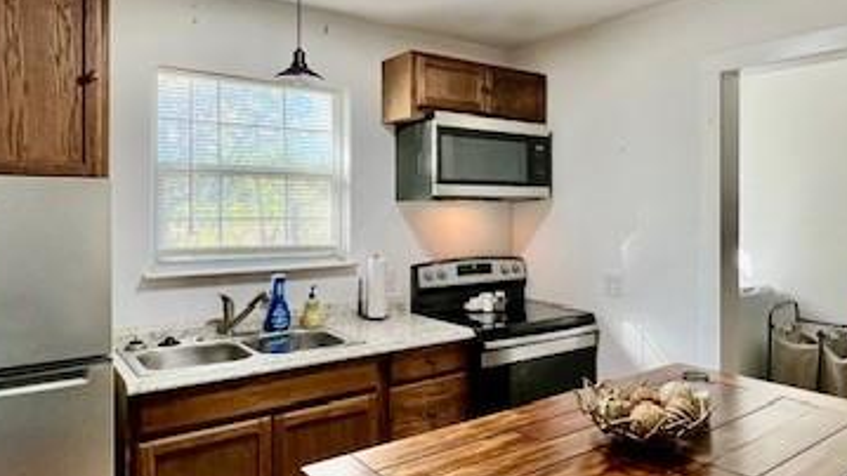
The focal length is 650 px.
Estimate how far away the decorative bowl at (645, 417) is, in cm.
153.1
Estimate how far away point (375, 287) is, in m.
3.19
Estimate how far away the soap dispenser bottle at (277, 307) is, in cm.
289.6
